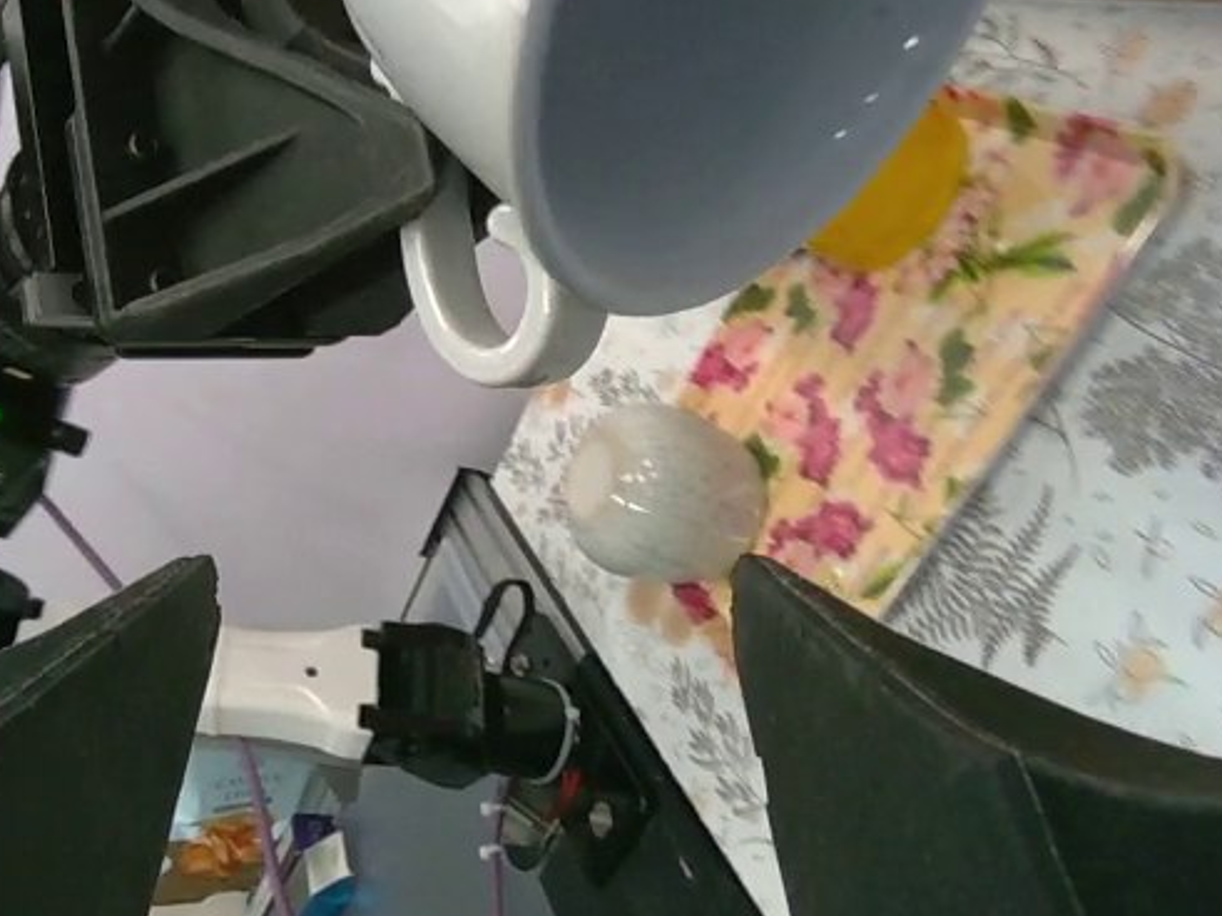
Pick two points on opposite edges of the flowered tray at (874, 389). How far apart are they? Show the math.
Actual size ≈ 22.8 cm
Opposite edges: (766, 522), (1049, 112)
Size in the image = sqrt((1049 - 766)^2 + (522 - 112)^2) = 498 px
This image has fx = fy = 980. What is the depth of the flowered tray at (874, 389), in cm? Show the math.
Depth = focal length * actual size / size in the image = 980 * 22.8 / 498 = 44.9 cm
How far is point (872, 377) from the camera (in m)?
0.48
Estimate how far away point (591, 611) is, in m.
0.65
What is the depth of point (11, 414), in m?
0.30
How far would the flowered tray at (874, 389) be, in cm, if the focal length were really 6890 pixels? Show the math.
Depth = focal length * actual size / size in the image = 6890 * 22.8 / 498 = 315.4 cm
